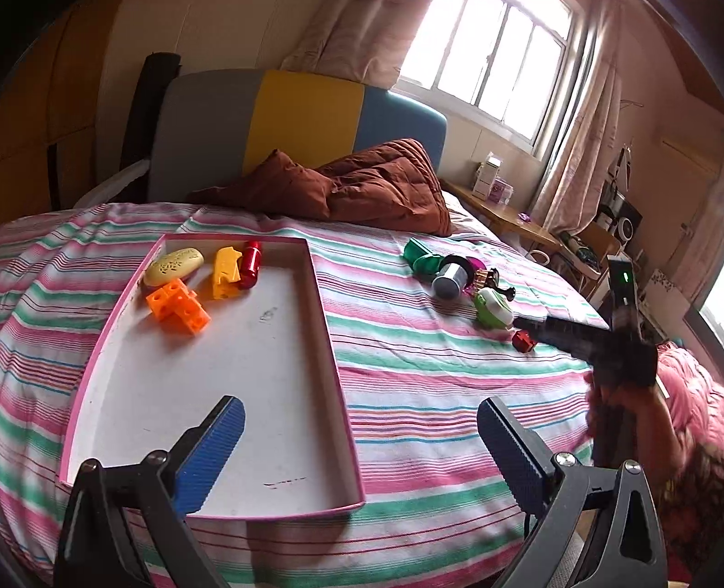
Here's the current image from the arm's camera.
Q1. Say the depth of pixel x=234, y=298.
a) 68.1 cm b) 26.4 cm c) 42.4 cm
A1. b)

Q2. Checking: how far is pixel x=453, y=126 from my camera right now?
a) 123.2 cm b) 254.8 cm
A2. a)

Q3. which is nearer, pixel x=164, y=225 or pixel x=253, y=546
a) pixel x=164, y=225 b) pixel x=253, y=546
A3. b)

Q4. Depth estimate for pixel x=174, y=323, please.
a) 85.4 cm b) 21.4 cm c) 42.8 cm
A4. b)

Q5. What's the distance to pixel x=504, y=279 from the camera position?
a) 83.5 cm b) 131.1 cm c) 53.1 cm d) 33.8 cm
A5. c)

